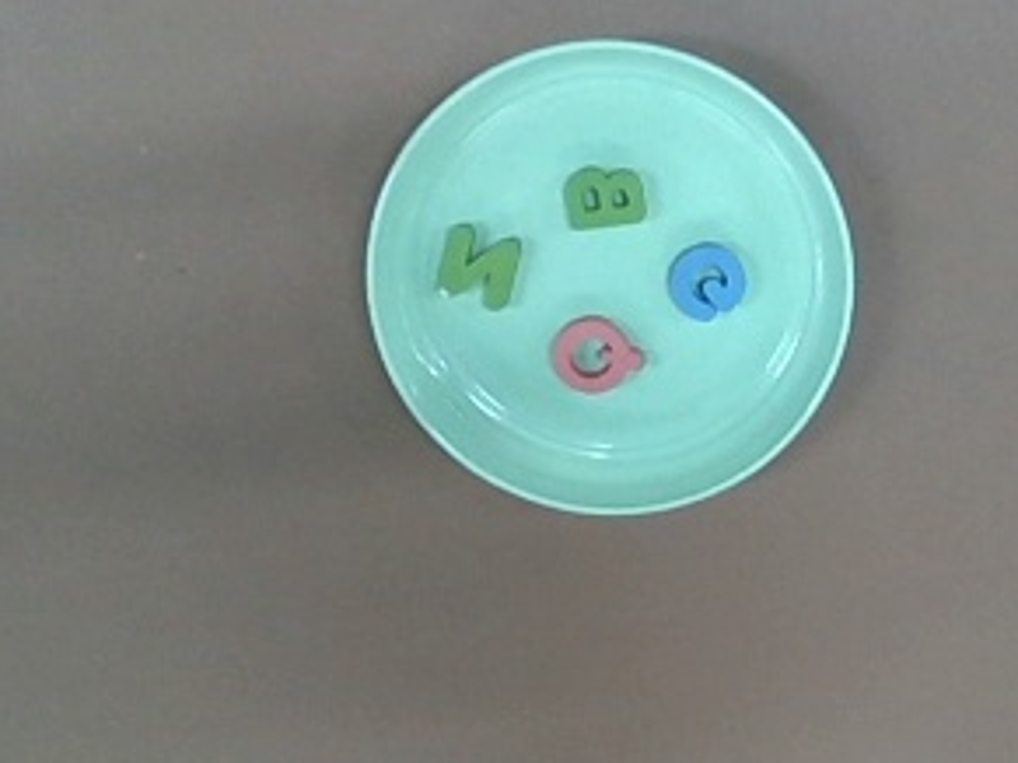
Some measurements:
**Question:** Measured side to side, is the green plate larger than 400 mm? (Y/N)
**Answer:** N

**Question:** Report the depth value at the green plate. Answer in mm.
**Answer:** 566 mm

